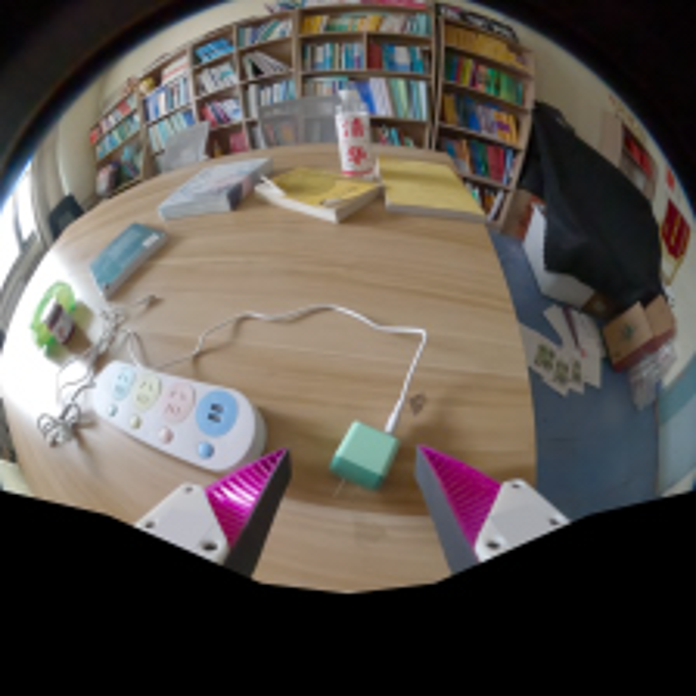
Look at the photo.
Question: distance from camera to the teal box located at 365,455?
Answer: 0.185 m

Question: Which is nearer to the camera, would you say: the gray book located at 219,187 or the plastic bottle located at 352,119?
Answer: the plastic bottle

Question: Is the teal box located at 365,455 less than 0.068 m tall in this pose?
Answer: yes

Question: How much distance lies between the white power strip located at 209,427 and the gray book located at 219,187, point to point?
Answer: 0.470 m

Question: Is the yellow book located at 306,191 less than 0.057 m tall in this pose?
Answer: yes

